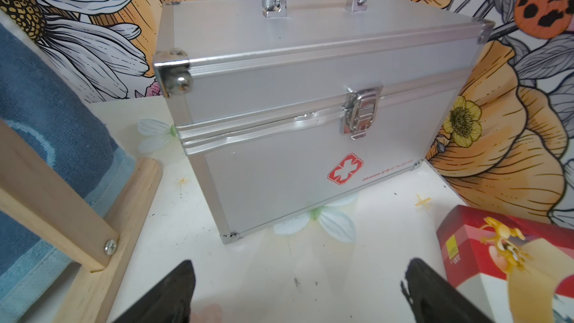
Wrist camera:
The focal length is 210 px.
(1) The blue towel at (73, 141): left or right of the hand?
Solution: Left.
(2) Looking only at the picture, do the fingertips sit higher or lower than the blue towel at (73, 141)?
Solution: Lower.
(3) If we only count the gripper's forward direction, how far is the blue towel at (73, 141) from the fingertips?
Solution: About 93 mm.
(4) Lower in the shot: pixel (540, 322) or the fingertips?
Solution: Pixel (540, 322).
